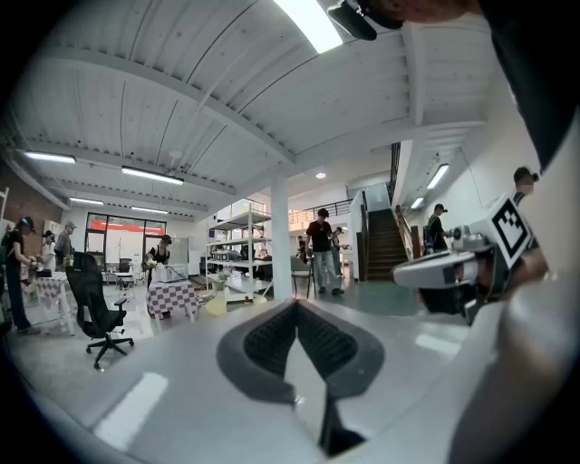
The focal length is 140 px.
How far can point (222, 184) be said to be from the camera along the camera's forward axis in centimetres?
309.9

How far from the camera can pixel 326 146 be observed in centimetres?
197.3

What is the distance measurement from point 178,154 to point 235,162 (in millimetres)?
1057

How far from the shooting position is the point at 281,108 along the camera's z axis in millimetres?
1344

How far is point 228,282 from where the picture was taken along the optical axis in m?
2.52

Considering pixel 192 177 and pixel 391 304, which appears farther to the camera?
pixel 192 177

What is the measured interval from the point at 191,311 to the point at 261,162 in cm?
278.9

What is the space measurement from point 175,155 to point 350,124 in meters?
2.58

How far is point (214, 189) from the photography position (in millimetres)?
2920

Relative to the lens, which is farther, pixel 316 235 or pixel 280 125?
pixel 316 235

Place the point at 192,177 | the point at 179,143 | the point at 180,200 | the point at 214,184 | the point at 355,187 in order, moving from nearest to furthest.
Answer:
the point at 179,143 < the point at 192,177 < the point at 214,184 < the point at 180,200 < the point at 355,187

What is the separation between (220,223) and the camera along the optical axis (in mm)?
2721

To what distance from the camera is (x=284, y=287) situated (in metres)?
2.21

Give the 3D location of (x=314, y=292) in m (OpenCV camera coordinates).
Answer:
(0.479, 1.300, 2.743)

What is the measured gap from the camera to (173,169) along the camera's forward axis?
84.58 inches

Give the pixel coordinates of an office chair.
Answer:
[98,309]

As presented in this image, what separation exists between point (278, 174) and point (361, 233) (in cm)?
249.2

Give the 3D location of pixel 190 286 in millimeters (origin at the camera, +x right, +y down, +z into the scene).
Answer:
(-1460, 802, 1625)

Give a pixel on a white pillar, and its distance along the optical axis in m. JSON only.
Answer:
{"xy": [282, 240], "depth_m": 2.327}
